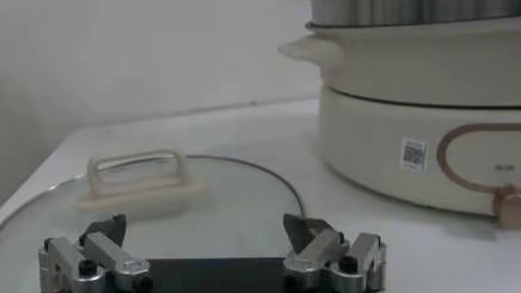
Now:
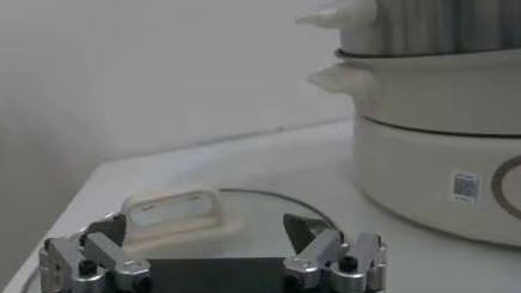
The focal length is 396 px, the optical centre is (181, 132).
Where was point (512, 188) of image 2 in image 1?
[454, 156]
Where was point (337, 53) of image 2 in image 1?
[308, 25]
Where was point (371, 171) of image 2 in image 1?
[332, 140]
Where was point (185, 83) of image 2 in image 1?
[163, 51]
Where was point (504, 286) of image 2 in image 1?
[440, 246]
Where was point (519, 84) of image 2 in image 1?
[470, 57]
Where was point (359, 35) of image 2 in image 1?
[327, 5]
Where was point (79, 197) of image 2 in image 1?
[50, 159]
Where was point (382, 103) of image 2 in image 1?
[347, 73]
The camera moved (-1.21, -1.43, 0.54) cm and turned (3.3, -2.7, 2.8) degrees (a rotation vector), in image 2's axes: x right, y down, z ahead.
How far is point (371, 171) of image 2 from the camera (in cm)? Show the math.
In image 1: (332, 140)
Lens distortion: small
Corrected for the turn = (332, 140) rotated by (-3.3, 2.7, -2.8) degrees = (355, 155)
Disparity in x = 355 - 371 = -16 px
Pixels from centre = 355 - 181 = 174 px
Depth = (focal length * move right - pixels from centre * move ahead) / disparity = (396 * (-1.21) - 174 * 0.54) / (-16) = (-479.16 - 93.96) / (-16) = -573.12 / (-16) = 35.8 cm
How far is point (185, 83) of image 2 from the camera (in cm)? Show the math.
In image 1: (163, 51)
Lens distortion: small
Corrected for the turn = (163, 51) rotated by (-3.3, 2.7, -2.8) degrees = (178, 75)
Disparity in y = 75 - 83 = -8 px, too small to triangulate
Depth ~ 69.4 cm
